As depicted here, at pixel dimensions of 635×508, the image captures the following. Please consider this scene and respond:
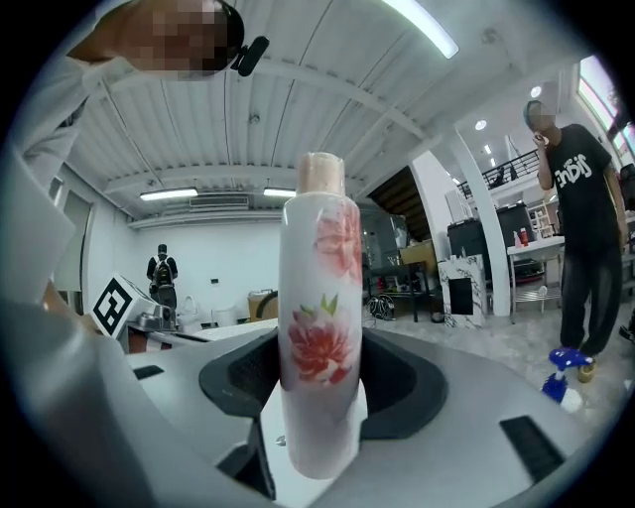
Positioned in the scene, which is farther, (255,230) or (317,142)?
(255,230)

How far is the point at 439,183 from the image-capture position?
269.6cm

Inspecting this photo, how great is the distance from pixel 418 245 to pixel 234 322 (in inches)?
150.18

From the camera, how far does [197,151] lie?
1.610 meters

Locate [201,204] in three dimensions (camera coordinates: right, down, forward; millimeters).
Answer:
(-2540, -1072, 2598)

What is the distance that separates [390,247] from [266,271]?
9.676 feet

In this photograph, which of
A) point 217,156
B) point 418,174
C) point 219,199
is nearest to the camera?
point 217,156

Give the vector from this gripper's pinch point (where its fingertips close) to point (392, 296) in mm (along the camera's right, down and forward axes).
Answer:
(1217, 647, 2283)

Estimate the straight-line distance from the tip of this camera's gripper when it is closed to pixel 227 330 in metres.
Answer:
1.226

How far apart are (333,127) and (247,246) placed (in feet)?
10.203

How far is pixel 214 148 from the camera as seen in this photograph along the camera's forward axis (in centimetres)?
168.0

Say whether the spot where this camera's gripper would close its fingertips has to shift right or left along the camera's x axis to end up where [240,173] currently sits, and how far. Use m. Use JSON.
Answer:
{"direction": "left", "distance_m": 1.357}

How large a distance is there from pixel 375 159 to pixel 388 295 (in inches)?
101.90

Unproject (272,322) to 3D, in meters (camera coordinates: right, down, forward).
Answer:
(-0.404, 0.554, 1.135)

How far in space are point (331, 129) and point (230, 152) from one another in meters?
1.582

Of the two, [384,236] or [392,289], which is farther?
[384,236]

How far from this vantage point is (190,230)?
9.702 feet

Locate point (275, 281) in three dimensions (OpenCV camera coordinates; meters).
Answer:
(-1.157, 0.647, 3.616)

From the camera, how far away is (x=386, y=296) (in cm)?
236.0

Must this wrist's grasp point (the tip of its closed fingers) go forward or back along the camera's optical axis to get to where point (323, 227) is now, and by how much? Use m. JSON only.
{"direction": "back", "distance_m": 0.042}

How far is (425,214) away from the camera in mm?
3392

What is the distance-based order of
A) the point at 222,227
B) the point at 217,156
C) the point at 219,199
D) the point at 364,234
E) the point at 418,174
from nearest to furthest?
1. the point at 217,156
2. the point at 418,174
3. the point at 219,199
4. the point at 222,227
5. the point at 364,234

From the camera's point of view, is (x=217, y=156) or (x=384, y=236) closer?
(x=217, y=156)

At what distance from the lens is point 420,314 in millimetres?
2127

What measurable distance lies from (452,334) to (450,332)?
0.172ft

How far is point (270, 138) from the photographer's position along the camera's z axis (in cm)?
181.8

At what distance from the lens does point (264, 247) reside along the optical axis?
12.013 feet
